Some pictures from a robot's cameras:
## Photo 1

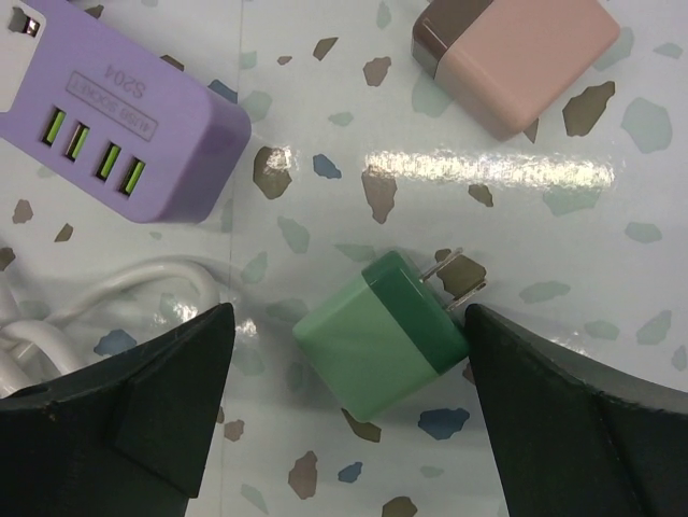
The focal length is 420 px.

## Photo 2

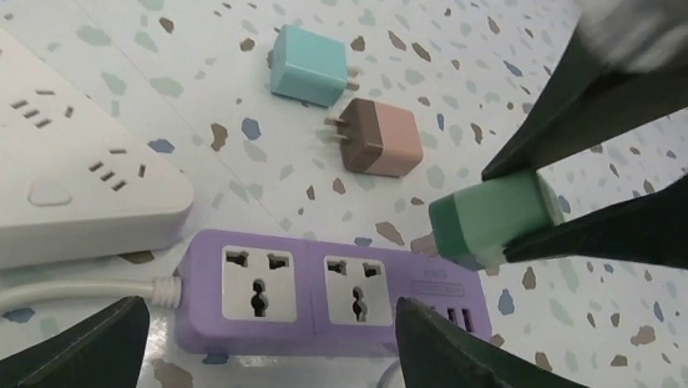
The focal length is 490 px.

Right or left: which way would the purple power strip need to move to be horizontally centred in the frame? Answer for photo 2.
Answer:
left
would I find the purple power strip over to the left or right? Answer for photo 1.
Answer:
left
